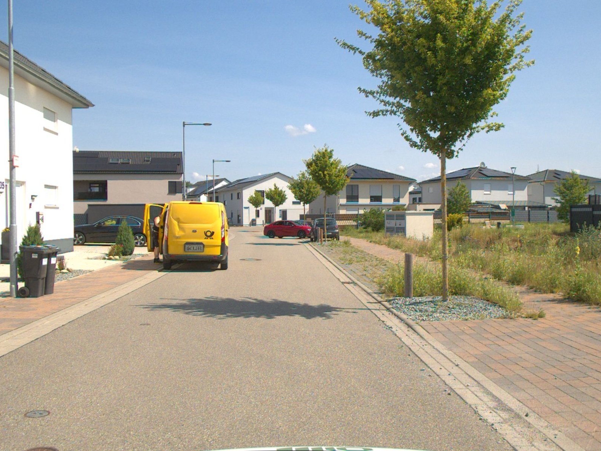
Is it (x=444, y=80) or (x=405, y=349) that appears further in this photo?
(x=444, y=80)

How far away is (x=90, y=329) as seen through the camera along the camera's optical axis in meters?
8.49

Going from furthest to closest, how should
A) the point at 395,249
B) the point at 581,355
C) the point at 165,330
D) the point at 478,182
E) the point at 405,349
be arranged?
the point at 478,182
the point at 395,249
the point at 165,330
the point at 405,349
the point at 581,355

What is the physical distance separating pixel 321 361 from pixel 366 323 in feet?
8.81

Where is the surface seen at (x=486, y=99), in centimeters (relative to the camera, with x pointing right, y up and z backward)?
(295, 191, -968)

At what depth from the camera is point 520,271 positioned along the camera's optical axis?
13894mm

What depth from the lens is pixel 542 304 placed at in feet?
34.9

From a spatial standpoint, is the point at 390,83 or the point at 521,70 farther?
the point at 390,83

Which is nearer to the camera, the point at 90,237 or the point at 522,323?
the point at 522,323

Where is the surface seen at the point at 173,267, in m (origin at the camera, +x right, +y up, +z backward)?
(-3.99, -1.27, -19.04)

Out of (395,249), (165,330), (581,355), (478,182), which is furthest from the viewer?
(478,182)

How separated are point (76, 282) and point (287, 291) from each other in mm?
5150

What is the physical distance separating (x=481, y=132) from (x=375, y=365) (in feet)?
16.9

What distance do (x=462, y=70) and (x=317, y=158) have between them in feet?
85.5

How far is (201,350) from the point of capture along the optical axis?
725 centimetres

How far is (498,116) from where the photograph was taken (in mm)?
10277

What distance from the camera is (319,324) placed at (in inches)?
369

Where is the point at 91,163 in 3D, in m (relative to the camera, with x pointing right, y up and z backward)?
(-24.48, 6.94, -70.62)

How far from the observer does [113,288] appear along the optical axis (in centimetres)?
1341

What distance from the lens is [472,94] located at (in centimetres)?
1007

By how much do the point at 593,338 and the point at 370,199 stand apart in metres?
69.1

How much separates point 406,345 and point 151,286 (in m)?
8.22

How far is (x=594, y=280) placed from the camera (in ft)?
35.0
